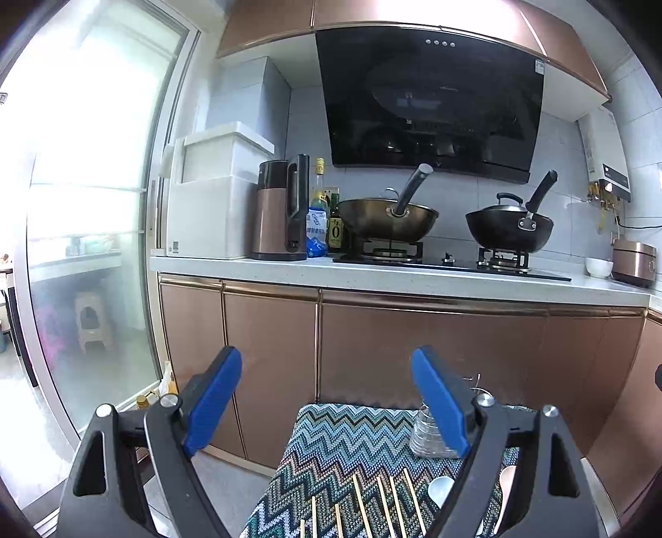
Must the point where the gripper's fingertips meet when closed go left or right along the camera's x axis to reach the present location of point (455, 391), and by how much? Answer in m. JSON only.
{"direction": "right", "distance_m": 0.046}

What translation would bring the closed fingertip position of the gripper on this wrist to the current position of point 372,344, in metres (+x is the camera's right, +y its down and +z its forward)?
(0.102, 0.114, 0.424)

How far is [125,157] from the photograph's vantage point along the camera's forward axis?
2.107 ft

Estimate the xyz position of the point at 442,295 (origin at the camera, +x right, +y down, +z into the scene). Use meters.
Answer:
(0.241, 0.035, 0.495)

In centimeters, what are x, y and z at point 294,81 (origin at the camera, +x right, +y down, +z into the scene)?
(-16.6, -98.1, 97.7)

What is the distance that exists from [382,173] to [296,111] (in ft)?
1.812

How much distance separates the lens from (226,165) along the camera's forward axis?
1.925ft

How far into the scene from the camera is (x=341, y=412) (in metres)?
0.552

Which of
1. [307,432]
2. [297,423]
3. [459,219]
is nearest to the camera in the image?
[307,432]

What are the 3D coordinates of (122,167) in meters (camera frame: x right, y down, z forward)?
(-0.762, -0.411, 0.644)

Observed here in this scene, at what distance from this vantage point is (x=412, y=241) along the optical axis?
2.566 ft

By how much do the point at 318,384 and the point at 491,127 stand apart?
105.2 cm

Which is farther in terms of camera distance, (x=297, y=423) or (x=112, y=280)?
(x=112, y=280)

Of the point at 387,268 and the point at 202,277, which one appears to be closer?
the point at 387,268

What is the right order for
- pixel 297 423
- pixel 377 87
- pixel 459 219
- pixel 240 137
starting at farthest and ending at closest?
pixel 459 219
pixel 377 87
pixel 240 137
pixel 297 423

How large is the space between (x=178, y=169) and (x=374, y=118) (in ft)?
2.384

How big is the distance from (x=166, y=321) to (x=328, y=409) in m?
0.576

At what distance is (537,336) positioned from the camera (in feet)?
1.497

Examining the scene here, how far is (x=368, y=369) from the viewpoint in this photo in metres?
0.567

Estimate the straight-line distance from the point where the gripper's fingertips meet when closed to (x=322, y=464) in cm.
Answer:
40.6

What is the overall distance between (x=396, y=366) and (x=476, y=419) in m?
0.520

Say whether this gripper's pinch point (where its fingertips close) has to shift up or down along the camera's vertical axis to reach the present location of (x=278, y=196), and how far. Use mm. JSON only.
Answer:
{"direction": "up", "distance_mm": 239}

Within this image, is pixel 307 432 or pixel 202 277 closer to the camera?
pixel 307 432

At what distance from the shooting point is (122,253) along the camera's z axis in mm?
725

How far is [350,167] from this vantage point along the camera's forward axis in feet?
3.485

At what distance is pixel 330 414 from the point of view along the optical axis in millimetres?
541

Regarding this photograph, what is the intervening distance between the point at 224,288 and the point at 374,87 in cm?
81.7
